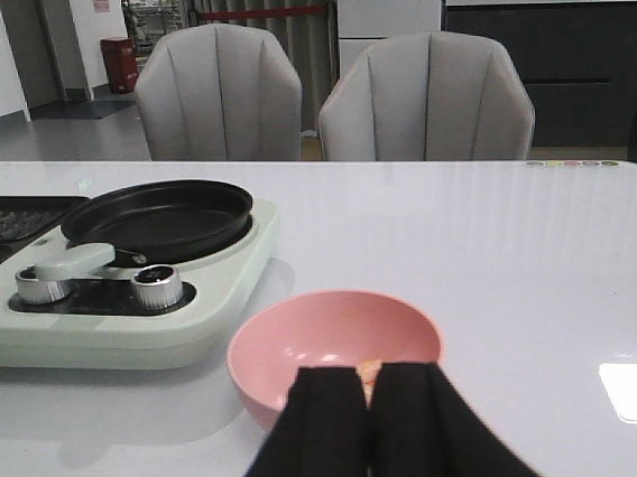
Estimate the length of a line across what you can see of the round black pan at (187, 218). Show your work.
Real size ≈ 15.3 cm
Opposite edges: (63, 233), (247, 214)
Size in pixels = √((247 − 63)² + (233 − 214)²) = 185 px
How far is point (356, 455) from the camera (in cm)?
8.4
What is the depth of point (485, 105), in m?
1.24
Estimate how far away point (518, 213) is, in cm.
68.5
